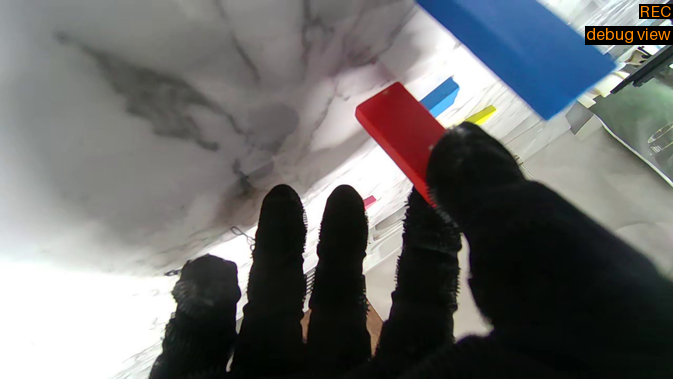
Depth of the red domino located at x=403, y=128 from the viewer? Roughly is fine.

It's 103 mm away.

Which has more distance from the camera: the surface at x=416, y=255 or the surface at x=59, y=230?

That would be the surface at x=416, y=255.

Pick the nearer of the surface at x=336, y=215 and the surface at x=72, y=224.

The surface at x=72, y=224.

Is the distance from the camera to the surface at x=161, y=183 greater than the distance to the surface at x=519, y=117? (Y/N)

N.

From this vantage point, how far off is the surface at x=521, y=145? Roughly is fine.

Around 833 mm.

